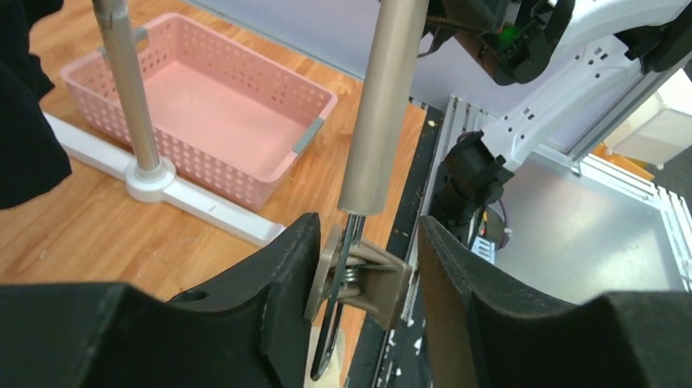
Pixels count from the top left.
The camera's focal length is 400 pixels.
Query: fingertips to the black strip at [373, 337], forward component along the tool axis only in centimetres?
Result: 7.2 cm.
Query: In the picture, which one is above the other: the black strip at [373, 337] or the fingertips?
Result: The fingertips.
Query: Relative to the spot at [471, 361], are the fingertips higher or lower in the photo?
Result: Higher.
